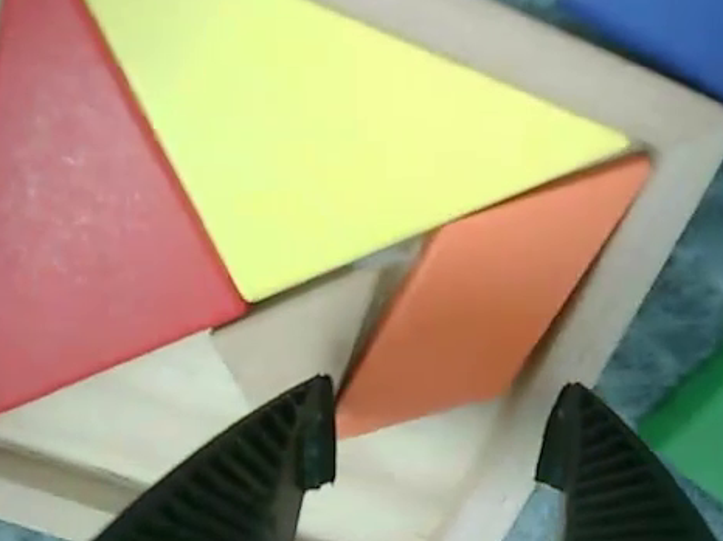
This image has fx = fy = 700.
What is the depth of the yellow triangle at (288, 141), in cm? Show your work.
True span ≈ 4.8 cm
Edges: (231, 275), (343, 16)
Apparent span = √((343 − 231)² + (275 − 16)²) = 282 px
Depth = focal length × true span ÷ apparent span = 700 × 4.8 ÷ 282 = 11.9 cm
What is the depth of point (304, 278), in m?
0.13
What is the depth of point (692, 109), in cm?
11.6
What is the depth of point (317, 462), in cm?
11.2
